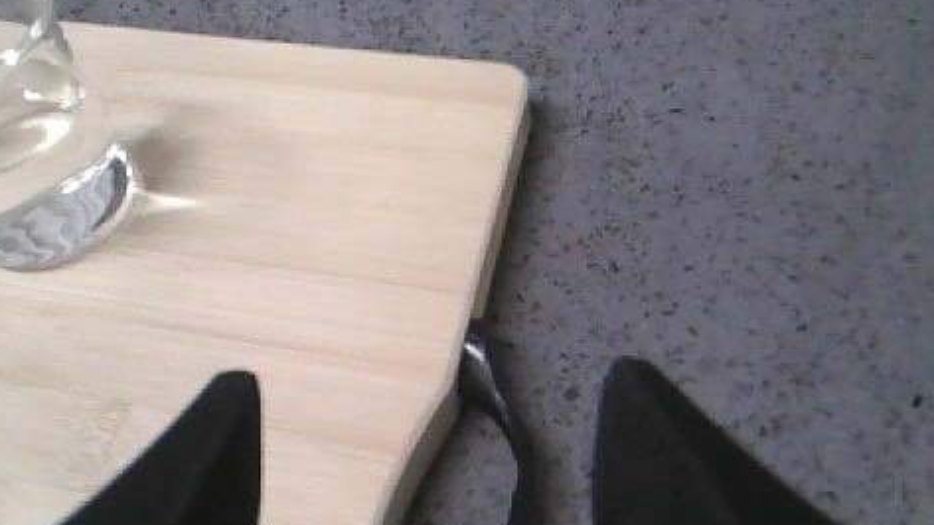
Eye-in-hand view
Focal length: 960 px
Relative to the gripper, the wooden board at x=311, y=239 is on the left.
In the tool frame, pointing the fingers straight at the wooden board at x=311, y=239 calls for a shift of 2.9 cm to the left and 2.5 cm down.
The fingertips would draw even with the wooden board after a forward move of 11.0 cm.
